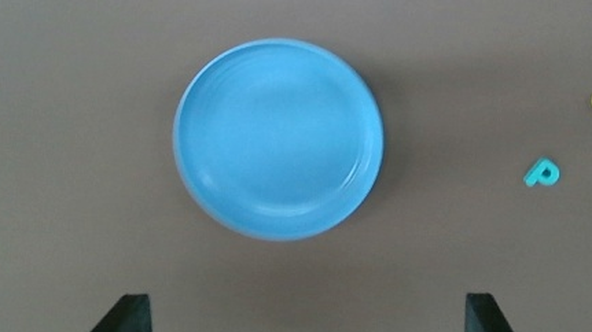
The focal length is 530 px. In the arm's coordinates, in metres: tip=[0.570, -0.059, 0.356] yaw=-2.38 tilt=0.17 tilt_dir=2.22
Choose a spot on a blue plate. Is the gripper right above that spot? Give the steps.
Blue plate: pixel (279, 143)
Where the gripper would land: (338, 76)
Gap right in the picture: about -0.060 m
Gap up in the picture: about -0.067 m
Picture right, in the arm's axes = (cos(yaw), sin(yaw)) = (cos(-2.38), sin(-2.38)) = (-0.724, -0.690)
Picture up, in the arm's axes = (-sin(yaw), cos(yaw)) = (0.690, -0.724)
Move = gap right * picture right + gap up * picture up = -0.060 * (-0.724, -0.690) + (-0.067) * (0.690, -0.724) = (-0.003, 0.090) m
Target = tip + move = (0.570, -0.059) + (-0.003, 0.090) = (0.567, 0.031) m
Distance to move = sqrt((-0.003)^2 + 0.090^2) = 0.090 m
Lined up (within 0.02 m)? 0.090 >= 0.02, so no
